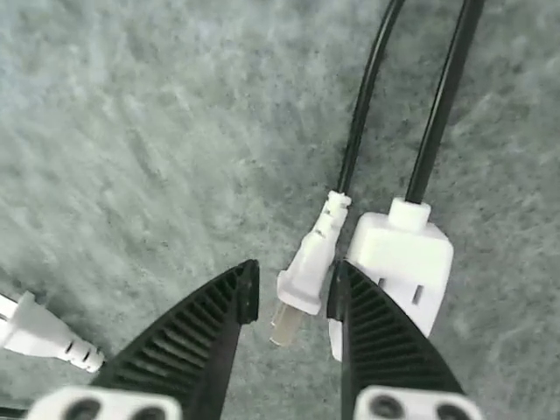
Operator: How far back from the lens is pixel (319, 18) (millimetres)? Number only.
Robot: 116
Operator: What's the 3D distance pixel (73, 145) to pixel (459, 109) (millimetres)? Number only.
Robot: 125
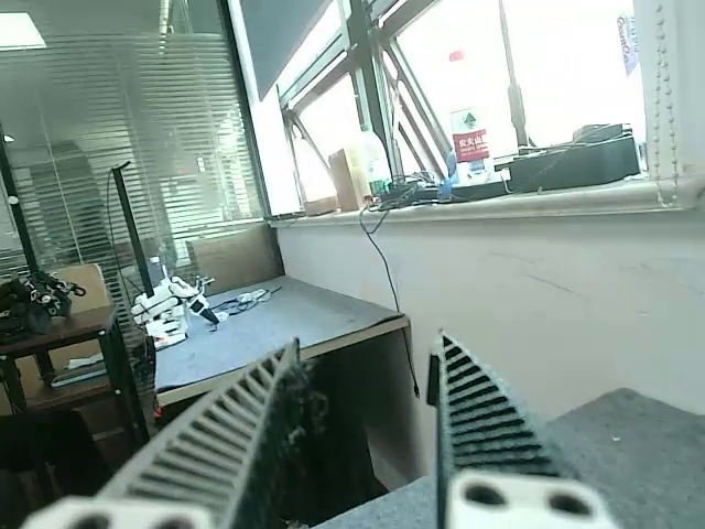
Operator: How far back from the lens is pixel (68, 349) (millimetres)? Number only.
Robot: 1611
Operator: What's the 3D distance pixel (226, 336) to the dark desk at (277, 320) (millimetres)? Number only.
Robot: 147
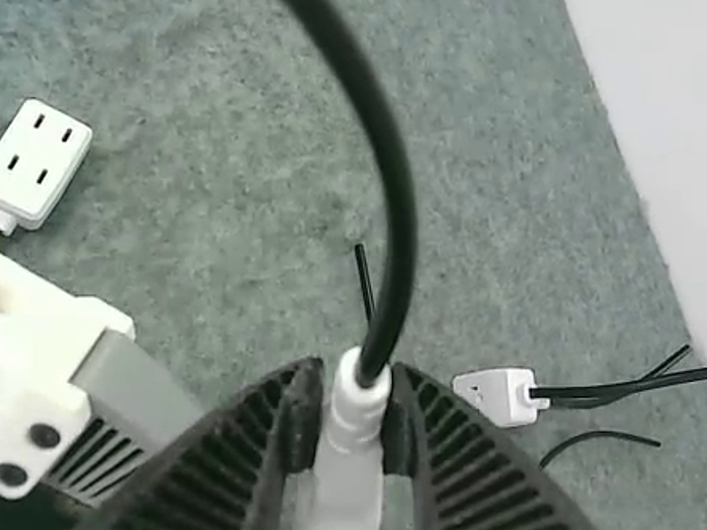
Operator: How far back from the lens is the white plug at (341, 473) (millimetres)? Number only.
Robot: 134
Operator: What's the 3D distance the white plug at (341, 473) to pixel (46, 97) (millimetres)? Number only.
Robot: 273
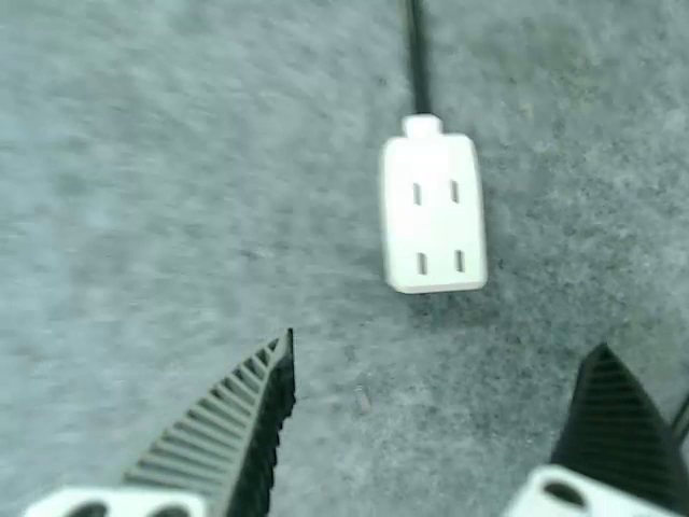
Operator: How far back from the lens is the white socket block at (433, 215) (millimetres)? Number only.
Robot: 153
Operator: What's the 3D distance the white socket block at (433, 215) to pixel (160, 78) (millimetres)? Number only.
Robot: 107
